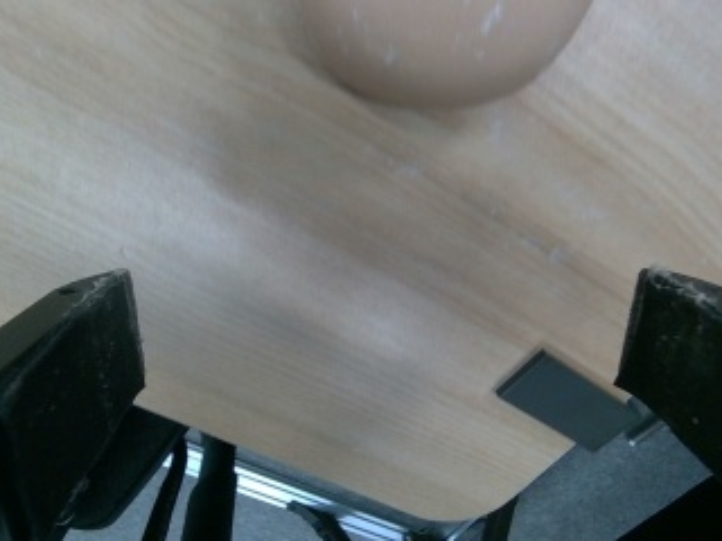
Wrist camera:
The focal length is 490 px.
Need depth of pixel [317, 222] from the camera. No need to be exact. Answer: 12 cm
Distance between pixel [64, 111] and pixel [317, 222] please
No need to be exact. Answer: 6 cm
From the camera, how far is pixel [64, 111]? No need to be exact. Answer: 11 cm
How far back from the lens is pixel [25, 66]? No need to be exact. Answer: 11 cm
